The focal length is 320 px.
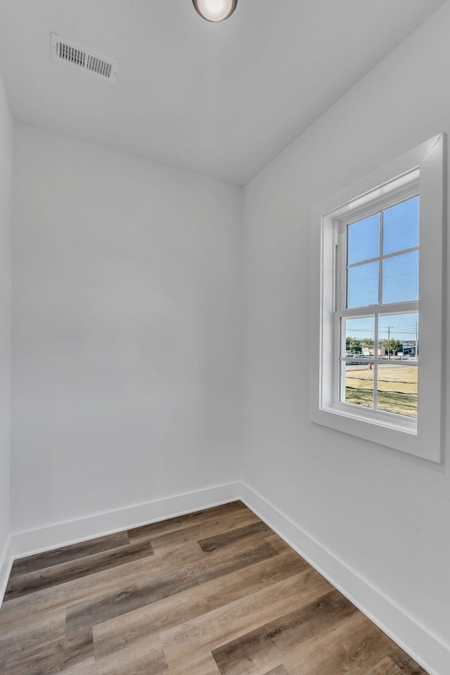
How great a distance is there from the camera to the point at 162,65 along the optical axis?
5.23ft

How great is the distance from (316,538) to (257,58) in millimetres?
2626

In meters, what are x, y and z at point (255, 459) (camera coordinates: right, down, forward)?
(0.25, 0.99, 2.58)

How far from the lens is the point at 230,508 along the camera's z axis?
257cm

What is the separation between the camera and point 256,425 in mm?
2580

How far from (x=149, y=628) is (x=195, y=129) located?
278 centimetres

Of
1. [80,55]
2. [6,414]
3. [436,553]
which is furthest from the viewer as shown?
[6,414]

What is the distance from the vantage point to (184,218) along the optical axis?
2.53m

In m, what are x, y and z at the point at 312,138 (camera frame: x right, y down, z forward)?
(0.55, -1.24, 2.00)

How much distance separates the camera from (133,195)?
234 cm

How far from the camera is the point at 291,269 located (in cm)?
219

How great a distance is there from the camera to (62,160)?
2.12 metres

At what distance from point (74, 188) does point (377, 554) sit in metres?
2.78

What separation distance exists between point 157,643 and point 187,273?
2.18 m

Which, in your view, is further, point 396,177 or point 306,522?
point 306,522

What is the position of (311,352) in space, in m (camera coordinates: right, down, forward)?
(0.54, 0.09, 1.98)

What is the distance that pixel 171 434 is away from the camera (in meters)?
2.48

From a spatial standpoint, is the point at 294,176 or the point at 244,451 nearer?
the point at 294,176

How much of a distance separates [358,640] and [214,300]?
219 centimetres

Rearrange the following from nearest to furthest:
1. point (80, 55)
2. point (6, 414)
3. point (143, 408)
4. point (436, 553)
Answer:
point (436, 553) → point (80, 55) → point (6, 414) → point (143, 408)

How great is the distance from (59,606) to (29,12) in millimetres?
2750

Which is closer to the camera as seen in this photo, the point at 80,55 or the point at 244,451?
the point at 80,55

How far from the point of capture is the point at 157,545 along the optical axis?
211 centimetres
